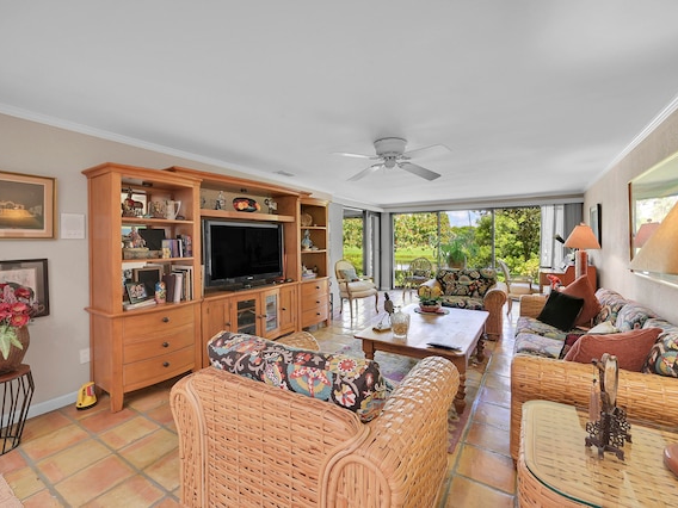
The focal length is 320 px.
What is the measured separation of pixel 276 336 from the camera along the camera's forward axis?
3.92 m

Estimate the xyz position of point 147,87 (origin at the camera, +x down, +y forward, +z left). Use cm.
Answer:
(-103, 197, 119)

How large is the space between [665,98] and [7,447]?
490 centimetres

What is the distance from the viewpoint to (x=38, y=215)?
7.74 ft

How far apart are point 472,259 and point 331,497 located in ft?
23.7

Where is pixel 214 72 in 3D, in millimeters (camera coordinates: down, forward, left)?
(-1034, 1807, 710)

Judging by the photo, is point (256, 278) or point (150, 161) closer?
point (150, 161)

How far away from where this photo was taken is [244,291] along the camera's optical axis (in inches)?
139

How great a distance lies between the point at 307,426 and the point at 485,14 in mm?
1795

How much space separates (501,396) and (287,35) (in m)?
2.99

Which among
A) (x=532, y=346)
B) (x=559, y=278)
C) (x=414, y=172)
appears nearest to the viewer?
(x=532, y=346)

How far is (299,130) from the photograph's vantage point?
2.73m

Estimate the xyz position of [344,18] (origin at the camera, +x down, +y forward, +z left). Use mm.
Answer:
(-1012, 1372, -22)

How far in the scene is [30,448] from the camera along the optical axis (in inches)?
79.5

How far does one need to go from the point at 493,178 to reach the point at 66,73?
16.1 ft

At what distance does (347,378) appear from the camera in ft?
3.85

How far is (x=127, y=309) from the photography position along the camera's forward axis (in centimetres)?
256

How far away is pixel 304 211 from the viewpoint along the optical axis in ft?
16.5

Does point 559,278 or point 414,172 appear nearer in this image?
point 414,172

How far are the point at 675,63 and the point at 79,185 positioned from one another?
4.07 m

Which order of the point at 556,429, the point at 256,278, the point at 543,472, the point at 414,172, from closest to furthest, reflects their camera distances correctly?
the point at 543,472, the point at 556,429, the point at 414,172, the point at 256,278

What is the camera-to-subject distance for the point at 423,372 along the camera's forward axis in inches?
60.2
